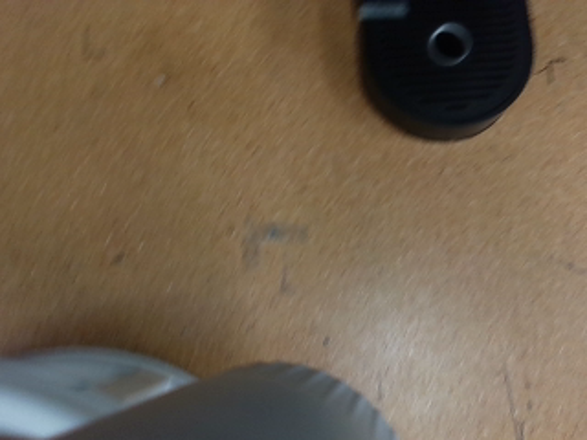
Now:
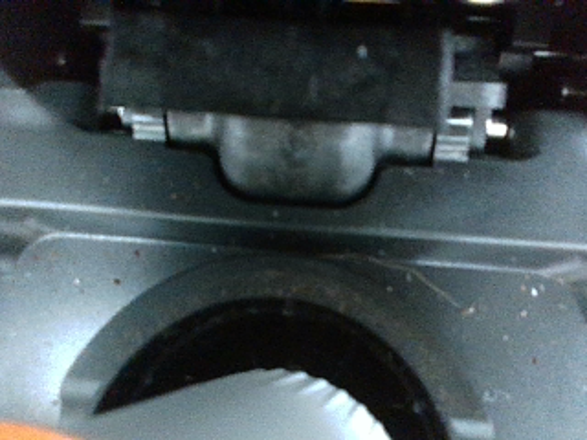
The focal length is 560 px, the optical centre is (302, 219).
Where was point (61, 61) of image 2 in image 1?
out of view
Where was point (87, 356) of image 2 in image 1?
out of view
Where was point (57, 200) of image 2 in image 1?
out of view
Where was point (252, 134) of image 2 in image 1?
out of view
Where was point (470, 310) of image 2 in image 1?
out of view
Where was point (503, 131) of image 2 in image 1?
out of view
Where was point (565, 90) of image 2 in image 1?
out of view
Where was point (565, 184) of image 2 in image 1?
out of view
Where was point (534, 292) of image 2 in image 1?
out of view
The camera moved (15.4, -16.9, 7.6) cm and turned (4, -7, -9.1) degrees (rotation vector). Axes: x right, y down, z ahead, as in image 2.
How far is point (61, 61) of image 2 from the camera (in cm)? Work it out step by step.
Match in image 1: out of view, so can't triangulate
Estimated depth: about 9.0 cm
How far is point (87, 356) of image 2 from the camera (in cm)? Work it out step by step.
Match in image 1: out of view, so can't triangulate
Estimated depth: about 7.3 cm
